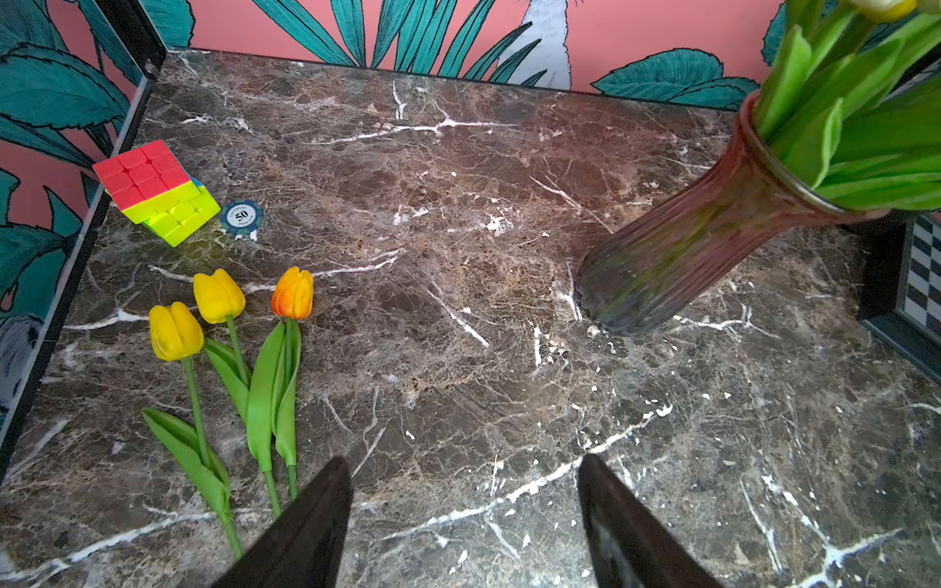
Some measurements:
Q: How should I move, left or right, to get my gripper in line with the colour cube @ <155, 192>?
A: Left.
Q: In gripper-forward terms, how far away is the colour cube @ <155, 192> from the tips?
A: 221mm.
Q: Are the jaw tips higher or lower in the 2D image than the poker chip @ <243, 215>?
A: Lower.
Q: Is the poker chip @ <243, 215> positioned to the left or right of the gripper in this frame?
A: Left.
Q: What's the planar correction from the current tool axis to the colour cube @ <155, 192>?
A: 261mm to the left / 27mm up.
